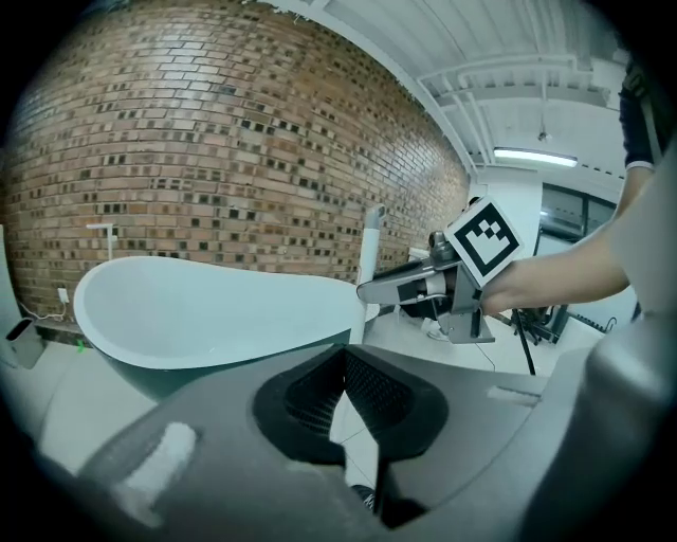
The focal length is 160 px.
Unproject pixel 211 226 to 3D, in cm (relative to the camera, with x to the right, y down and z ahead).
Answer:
(-66.5, -21.1, 67.0)

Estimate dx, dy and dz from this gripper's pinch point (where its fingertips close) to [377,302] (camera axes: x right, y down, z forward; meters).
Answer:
(0.038, -0.009, 0.087)

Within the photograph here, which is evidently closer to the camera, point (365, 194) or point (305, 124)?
point (305, 124)

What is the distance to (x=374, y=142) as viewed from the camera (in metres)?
1.045

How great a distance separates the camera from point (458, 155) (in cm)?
189.0

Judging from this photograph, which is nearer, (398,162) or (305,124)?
(305,124)

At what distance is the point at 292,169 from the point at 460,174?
9.126 ft

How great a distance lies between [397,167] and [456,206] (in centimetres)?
171.7

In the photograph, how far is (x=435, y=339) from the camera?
1471 millimetres

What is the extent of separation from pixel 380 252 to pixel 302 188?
882 mm

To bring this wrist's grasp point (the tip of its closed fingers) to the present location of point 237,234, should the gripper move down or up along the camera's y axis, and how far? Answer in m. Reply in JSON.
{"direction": "up", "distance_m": 0.230}

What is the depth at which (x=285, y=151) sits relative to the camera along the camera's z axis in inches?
29.66

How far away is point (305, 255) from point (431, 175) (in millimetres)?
1723

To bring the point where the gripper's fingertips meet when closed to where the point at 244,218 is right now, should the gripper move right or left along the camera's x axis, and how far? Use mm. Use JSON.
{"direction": "left", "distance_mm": 523}

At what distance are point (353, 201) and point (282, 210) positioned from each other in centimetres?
52.0

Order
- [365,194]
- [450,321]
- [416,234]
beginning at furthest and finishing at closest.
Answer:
[416,234] → [365,194] → [450,321]

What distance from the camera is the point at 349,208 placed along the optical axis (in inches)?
43.93

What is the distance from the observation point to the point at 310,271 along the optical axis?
109.8cm

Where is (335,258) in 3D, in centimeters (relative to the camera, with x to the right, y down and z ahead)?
(-3.9, -6.3, 118.7)

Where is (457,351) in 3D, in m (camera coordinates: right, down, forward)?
(1.203, 0.879, 1.319)

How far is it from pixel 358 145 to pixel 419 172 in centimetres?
84.7

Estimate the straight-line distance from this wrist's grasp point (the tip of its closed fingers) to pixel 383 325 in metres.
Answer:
1.664

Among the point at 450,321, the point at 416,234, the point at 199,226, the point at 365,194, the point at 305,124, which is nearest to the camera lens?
the point at 450,321

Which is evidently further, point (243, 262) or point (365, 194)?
point (365, 194)

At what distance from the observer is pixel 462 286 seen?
0.134 metres

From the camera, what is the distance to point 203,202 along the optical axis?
61.4 cm

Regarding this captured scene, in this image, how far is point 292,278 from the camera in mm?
1005
